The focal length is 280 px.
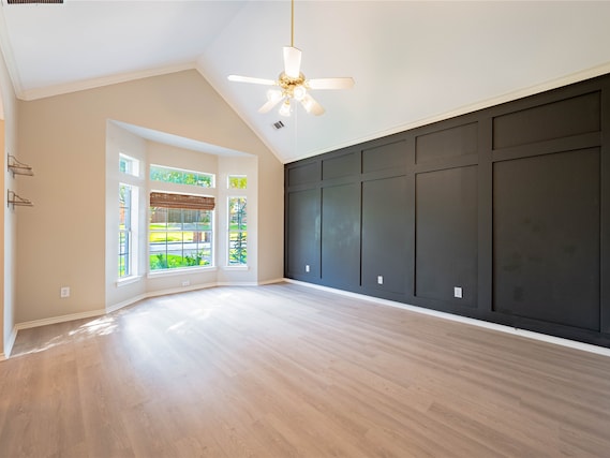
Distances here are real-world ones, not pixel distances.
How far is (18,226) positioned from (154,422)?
3.32m

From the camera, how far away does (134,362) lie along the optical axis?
2604 millimetres

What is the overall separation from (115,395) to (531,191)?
4.53 metres

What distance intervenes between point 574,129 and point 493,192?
0.95 metres

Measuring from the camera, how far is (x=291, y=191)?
6.38 m

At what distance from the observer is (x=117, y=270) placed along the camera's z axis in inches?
173

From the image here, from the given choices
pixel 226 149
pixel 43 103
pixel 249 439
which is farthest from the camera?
pixel 226 149

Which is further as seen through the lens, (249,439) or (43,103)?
(43,103)

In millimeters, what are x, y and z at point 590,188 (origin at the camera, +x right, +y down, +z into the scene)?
(2950, -421, 2856)

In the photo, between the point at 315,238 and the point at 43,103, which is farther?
the point at 315,238

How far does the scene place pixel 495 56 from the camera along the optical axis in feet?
10.00

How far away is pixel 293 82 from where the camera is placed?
2825 mm

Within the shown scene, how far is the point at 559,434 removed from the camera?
65.6 inches

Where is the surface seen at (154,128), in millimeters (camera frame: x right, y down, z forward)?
(-2454, -1649, 4567)

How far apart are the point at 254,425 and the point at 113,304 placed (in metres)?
3.59

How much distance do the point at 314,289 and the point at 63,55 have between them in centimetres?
500

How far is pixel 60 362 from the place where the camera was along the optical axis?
2610mm

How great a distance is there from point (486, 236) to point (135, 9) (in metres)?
4.77

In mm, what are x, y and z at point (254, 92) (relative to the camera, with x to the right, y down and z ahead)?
(-902, -2444, 4998)

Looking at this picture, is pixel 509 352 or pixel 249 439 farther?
pixel 509 352

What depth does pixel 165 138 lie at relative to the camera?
16.2 feet

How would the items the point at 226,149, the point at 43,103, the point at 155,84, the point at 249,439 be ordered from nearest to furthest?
the point at 249,439 < the point at 43,103 < the point at 155,84 < the point at 226,149

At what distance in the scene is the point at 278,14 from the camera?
12.0ft
